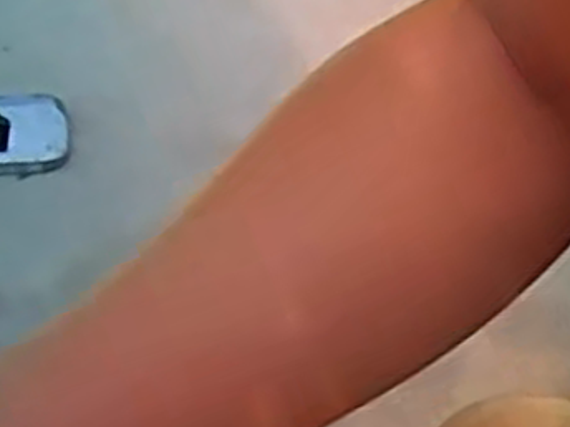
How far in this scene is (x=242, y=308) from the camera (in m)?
0.282

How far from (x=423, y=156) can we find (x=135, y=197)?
1.451 feet

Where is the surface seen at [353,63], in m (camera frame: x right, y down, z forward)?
(0.019, -0.042, 0.318)

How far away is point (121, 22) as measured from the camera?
0.911 metres

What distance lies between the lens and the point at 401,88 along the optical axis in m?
0.307

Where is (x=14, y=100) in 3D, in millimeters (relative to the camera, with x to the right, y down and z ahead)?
(-197, -83, 813)

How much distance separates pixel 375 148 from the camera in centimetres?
30.1

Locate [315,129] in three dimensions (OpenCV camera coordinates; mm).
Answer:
(8, -22, 305)

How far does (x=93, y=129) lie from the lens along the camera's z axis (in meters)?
0.799

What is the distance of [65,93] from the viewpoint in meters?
0.826

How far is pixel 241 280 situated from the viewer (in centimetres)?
28.3

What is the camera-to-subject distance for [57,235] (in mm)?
703

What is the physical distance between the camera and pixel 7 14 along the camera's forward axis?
0.908 metres
